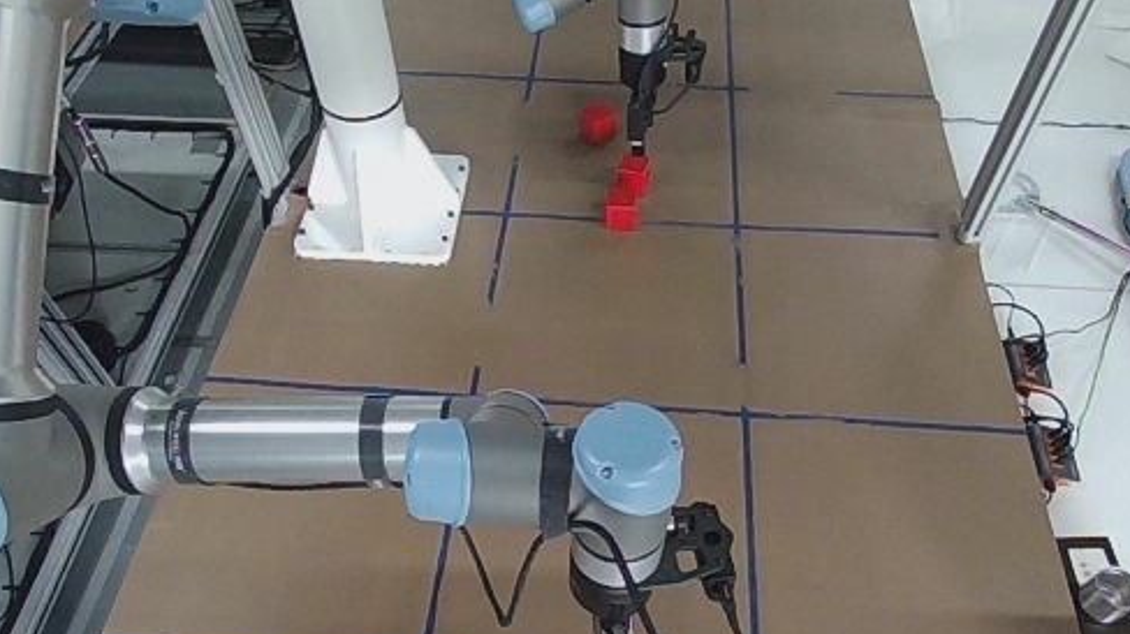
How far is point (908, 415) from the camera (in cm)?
123.9
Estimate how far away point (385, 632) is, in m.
1.047
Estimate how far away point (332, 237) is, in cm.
142.6
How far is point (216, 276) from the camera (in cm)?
256.7
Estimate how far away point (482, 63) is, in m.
1.740
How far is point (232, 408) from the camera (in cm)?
72.8
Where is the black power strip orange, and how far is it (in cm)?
(1026, 357), 138.7 cm
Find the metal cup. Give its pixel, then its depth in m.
(1105, 598), 1.085 m
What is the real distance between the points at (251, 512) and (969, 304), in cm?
112.4
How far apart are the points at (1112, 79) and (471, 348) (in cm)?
160.4
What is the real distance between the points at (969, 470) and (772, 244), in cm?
50.3
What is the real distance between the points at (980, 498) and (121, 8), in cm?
110.0
